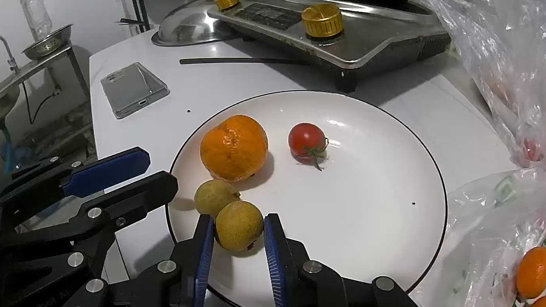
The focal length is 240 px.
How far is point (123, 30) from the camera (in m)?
1.139
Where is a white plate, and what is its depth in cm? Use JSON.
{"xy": [371, 216], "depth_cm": 13.5}
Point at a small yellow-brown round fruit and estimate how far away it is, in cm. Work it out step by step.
Position in the image: (240, 220)
Edges: (219, 242), (257, 208)
Span in the image = sqrt((257 - 219)^2 + (242 - 208)^2) = 51 px
True span: about 2.6 cm
Depth = focal length * true span / span in the image = 240 * 2.6 / 51 = 12.2 cm
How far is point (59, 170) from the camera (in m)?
0.120
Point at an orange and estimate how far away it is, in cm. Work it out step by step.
Position in the image: (233, 150)
Edges: (207, 168), (264, 130)
Span in the image = sqrt((264 - 207)^2 + (168 - 130)^2) = 69 px
True span: about 4.3 cm
Depth = focal length * true span / span in the image = 240 * 4.3 / 69 = 15.0 cm
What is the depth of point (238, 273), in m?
0.121
